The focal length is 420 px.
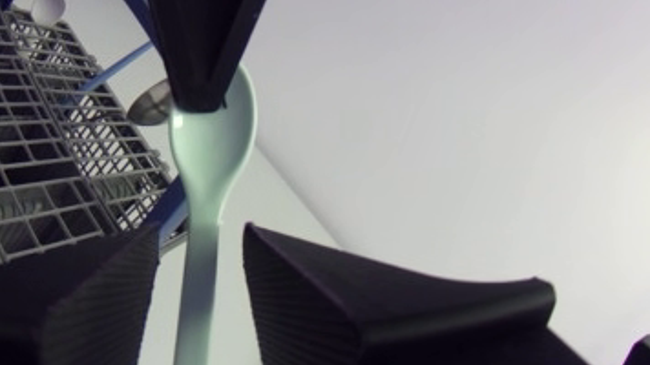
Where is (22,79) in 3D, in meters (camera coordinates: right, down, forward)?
(-0.184, -0.061, 0.201)

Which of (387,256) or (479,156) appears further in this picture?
(387,256)

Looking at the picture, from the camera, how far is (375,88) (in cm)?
70.9

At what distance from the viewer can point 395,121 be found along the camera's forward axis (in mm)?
714

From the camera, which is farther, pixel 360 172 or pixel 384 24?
pixel 360 172

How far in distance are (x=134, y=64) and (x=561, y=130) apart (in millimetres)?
743

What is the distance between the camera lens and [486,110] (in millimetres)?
679

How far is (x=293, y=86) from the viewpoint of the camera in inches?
28.96

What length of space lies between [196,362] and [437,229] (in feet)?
2.246

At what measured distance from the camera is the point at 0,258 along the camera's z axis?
0.133m

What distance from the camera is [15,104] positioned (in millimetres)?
183

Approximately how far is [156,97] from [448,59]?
0.588 meters

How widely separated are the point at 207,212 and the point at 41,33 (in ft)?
0.843

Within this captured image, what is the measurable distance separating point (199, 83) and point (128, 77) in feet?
1.748

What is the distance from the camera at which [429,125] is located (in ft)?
2.312

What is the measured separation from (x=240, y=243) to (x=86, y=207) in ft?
1.083

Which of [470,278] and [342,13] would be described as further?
[470,278]

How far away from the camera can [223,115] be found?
112mm

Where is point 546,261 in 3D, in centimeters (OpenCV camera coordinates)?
(43.4, 16.0, 70.7)

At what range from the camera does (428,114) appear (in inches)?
27.58

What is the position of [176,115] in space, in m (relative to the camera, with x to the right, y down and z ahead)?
(-0.040, -0.018, 0.107)
